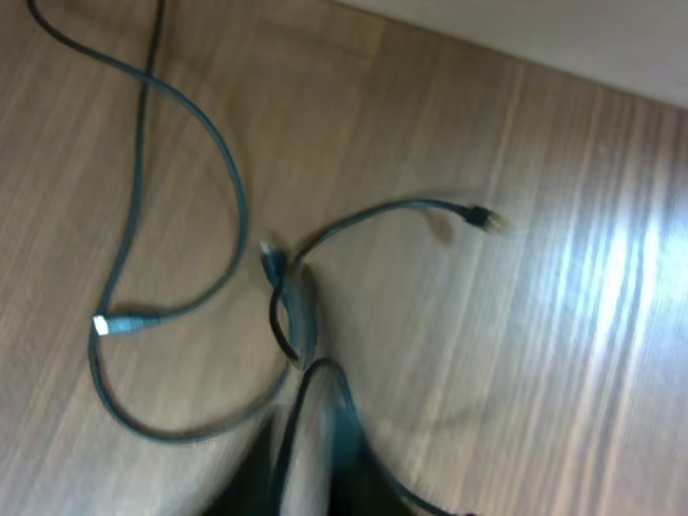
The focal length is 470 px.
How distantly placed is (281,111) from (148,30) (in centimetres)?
12.9

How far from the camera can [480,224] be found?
0.375 meters

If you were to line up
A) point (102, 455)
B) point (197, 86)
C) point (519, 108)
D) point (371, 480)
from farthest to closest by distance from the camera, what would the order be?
point (519, 108), point (197, 86), point (102, 455), point (371, 480)

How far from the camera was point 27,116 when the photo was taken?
35.0 cm

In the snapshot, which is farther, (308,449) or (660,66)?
(660,66)

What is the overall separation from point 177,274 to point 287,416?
135 mm

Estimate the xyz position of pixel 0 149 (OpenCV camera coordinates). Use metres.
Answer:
(-0.270, -0.085, 0.344)

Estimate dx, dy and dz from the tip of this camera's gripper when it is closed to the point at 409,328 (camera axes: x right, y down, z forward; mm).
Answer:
(56, 20, 265)

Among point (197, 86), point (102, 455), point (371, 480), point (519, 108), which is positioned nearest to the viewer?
point (371, 480)

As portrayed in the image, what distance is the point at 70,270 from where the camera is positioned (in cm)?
33.9

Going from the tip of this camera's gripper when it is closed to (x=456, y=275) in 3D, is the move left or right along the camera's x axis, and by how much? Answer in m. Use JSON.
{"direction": "right", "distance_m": 0.094}

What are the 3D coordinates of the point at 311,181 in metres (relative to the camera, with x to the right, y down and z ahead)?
(-0.026, -0.060, 0.366)

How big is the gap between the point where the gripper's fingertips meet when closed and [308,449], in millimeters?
270

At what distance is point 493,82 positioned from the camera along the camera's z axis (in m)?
0.392

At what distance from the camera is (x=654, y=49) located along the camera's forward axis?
0.353 m

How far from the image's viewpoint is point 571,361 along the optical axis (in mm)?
369

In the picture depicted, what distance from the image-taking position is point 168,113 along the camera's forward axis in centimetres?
36.1

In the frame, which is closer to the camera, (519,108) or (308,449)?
(308,449)

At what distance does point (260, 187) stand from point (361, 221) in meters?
0.084

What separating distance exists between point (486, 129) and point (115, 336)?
0.334 metres

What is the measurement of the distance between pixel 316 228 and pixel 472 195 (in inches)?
5.02

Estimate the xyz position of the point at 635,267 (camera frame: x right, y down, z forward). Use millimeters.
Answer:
(232, 7, 384)

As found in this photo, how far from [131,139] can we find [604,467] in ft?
1.452

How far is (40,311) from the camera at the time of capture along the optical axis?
0.333 meters

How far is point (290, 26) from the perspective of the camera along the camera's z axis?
381 mm

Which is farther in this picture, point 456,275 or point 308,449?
point 456,275

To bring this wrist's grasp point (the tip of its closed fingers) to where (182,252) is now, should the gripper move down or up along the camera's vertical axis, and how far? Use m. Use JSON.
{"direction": "up", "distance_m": 0.038}
